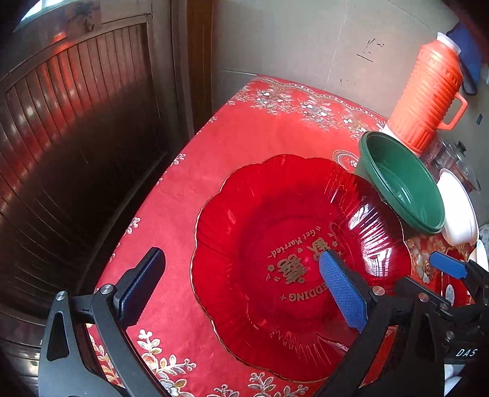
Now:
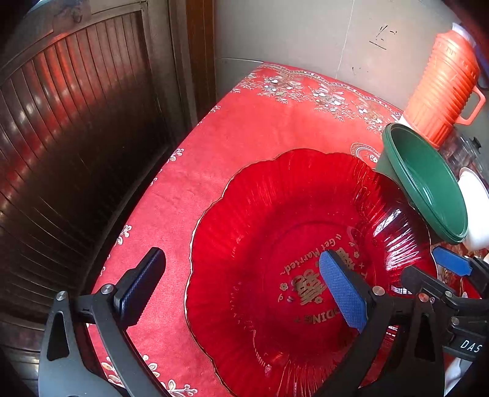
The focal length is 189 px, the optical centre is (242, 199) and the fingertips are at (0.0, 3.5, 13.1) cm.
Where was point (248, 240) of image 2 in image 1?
[240, 229]
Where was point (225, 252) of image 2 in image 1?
[221, 238]
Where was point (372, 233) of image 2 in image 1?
[349, 226]
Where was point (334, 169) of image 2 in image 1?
[315, 172]
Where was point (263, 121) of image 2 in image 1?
[254, 130]
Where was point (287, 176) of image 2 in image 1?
[274, 177]
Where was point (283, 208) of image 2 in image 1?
[270, 204]
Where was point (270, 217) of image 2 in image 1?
[259, 211]
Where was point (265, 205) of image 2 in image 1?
[254, 201]
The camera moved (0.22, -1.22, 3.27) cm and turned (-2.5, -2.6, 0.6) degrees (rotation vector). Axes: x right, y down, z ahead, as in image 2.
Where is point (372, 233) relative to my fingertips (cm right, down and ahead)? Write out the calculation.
Match in image 1: (349, 226)
Lens distortion: too large to triangulate
Depth by eye ≈ 15.1 cm
Right of the camera ≈ 12.8 cm
Down from the camera ≈ 3.3 cm
Offset = (right, down, depth) − fingertips = (12.8, 3.3, 15.1) − (0.0, 3.5, 13.1) = (12.8, -0.2, 2.0) cm
Between the fingers? no
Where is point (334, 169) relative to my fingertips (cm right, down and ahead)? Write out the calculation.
Match in image 1: (315, 172)
Lens distortion: too large to triangulate
Depth by eye ≈ 15.2 cm
Right of the camera ≈ 8.2 cm
Down from the camera ≈ -2.7 cm
Offset = (right, down, depth) − fingertips = (8.2, -2.7, 15.2) − (0.0, 3.5, 13.1) = (8.2, -6.2, 2.1) cm
Between the fingers? no
